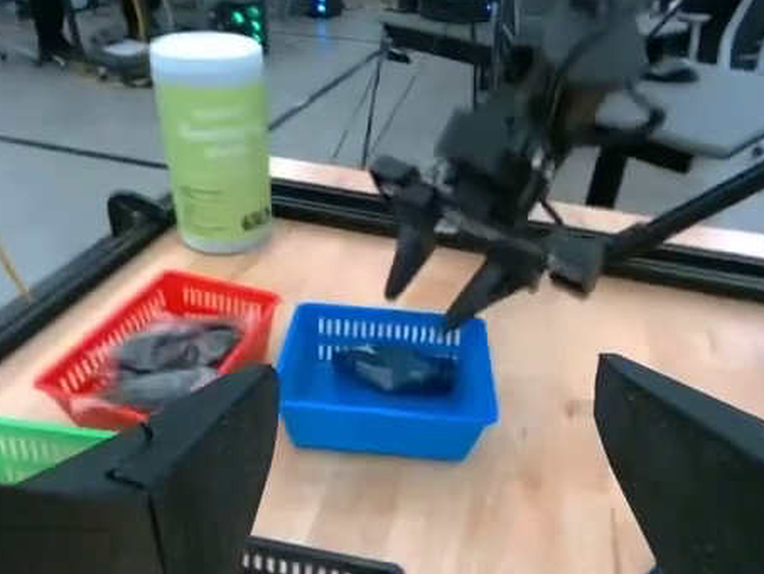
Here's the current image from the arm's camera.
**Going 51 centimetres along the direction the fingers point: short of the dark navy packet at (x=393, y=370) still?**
No.

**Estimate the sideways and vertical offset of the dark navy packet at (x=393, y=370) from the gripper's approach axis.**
Left by 0.3 centimetres and down by 16.5 centimetres.

